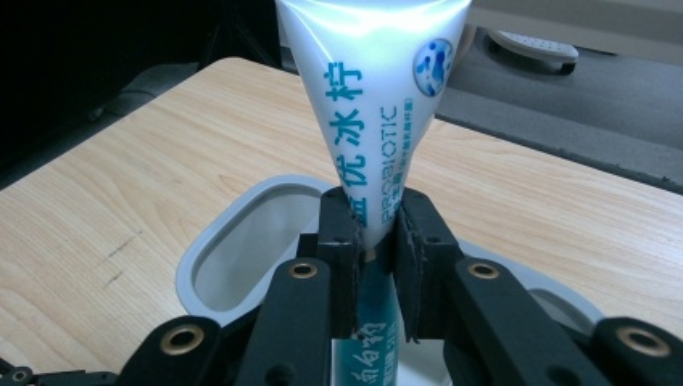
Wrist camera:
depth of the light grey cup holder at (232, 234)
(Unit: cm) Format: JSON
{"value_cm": 15.7}
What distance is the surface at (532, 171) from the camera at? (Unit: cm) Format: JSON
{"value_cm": 32.6}
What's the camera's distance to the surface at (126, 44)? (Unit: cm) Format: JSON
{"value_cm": 125.9}
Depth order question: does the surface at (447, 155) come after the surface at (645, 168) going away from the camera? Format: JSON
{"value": false}
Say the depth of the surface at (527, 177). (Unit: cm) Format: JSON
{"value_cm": 32.1}
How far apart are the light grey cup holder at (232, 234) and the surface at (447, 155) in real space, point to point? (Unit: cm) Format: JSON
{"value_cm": 24.6}
